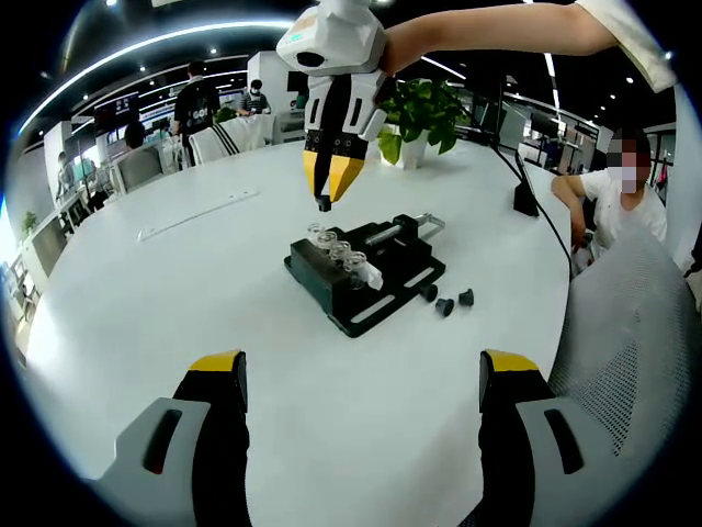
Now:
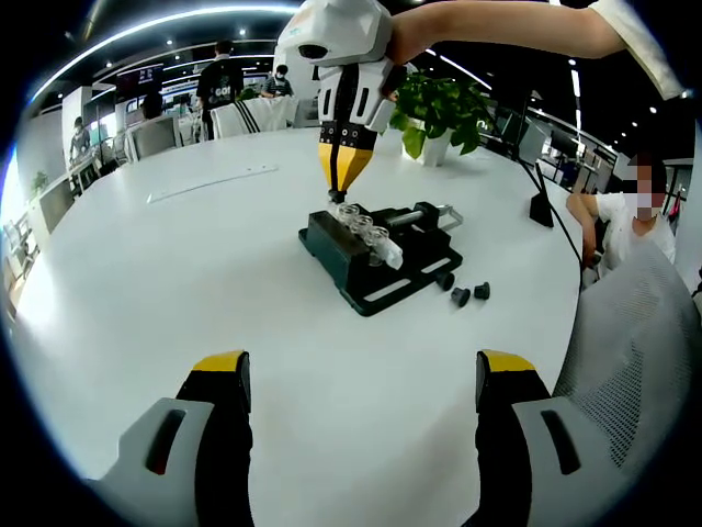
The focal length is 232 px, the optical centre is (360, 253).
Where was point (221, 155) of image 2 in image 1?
[204, 181]
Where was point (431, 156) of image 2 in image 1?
[410, 159]
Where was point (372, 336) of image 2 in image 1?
[361, 358]
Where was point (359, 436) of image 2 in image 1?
[356, 449]
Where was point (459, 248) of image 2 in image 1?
[441, 256]
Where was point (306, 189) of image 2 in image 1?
[289, 211]
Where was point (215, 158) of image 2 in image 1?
[199, 186]
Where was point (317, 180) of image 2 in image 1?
[301, 197]
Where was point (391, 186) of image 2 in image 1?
[371, 197]
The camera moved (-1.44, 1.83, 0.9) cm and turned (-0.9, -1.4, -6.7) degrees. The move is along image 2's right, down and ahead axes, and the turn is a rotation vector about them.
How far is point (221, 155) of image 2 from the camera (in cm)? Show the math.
Same point in image 1: (204, 181)
Lens distortion: too large to triangulate
Depth ≈ 57.8 cm
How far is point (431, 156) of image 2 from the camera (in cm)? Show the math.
Same point in image 1: (410, 159)
Lens distortion: too large to triangulate
Depth ≈ 62.2 cm
